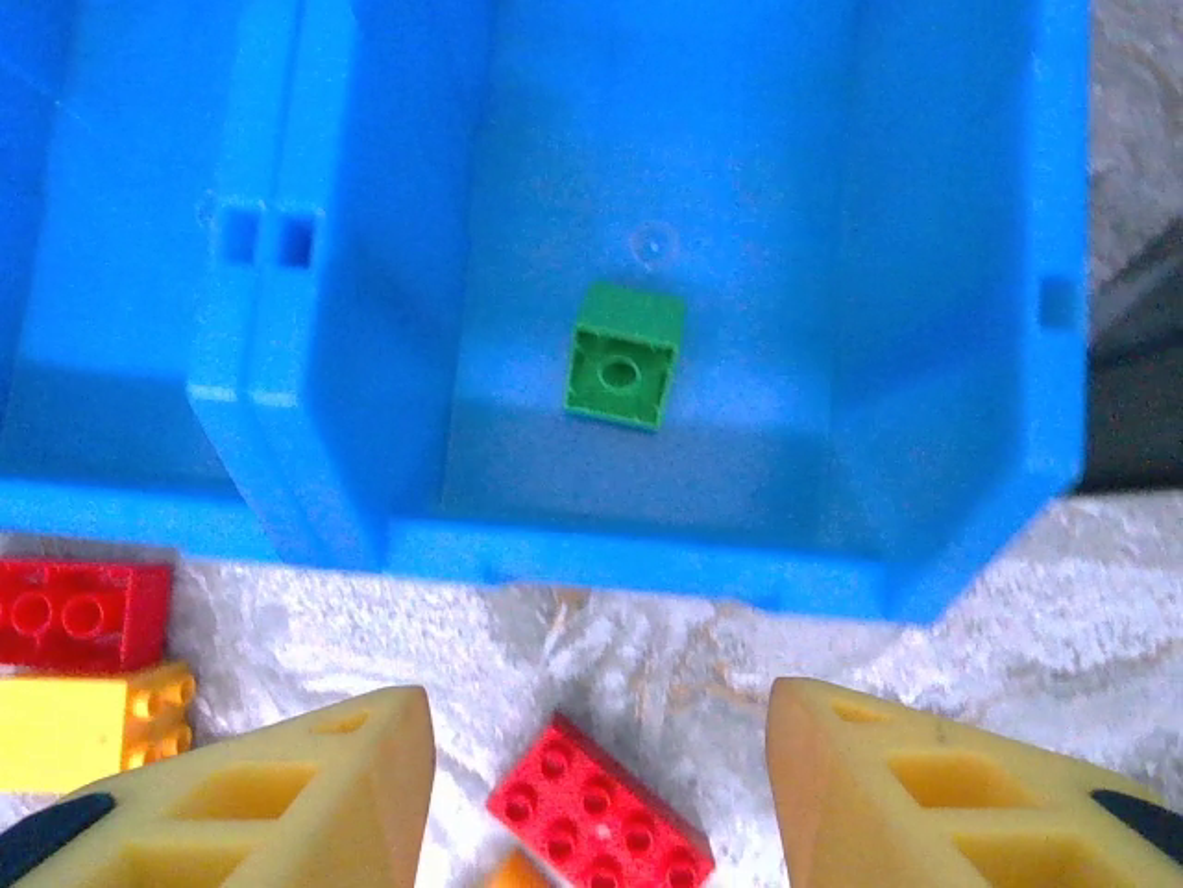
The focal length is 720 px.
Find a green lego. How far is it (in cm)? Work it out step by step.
Position in the image: (625, 346)
Edges: (610, 420), (637, 291)
Apparent size = √((637 − 610)² + (420 − 291)²) = 132 px
True size ≈ 4.1 cm
Distance from the camera = focal length × true size ÷ apparent size = 720 × 4.1 ÷ 132 = 22.4 cm
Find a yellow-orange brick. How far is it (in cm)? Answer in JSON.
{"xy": [71, 731], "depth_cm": 20.5}
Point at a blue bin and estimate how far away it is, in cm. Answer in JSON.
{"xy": [309, 232], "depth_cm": 13.9}
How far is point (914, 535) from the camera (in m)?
0.168
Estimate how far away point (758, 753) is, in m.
0.230
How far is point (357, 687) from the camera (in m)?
0.235
